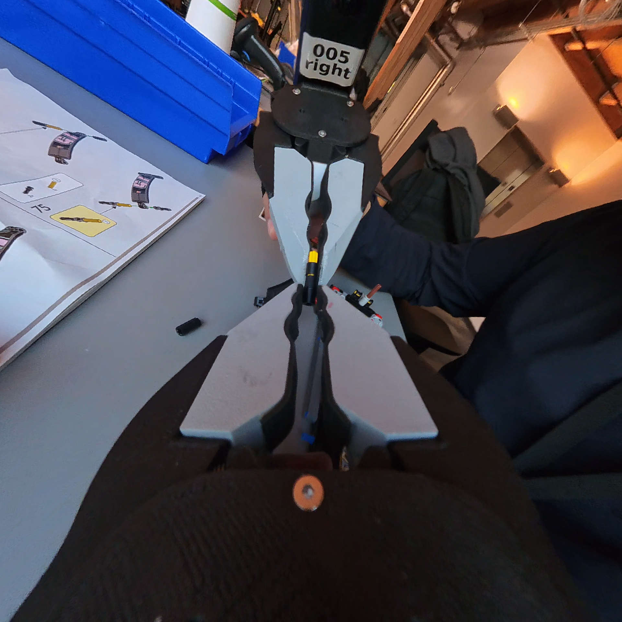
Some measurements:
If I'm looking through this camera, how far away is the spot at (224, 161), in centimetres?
40.7 cm.
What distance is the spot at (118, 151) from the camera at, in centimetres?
26.9 cm.
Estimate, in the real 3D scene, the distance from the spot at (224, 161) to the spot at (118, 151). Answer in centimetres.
16.7 cm.
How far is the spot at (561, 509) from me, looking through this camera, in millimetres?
208 mm.
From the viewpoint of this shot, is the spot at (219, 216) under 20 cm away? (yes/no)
No.
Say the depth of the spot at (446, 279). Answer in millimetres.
395 mm.
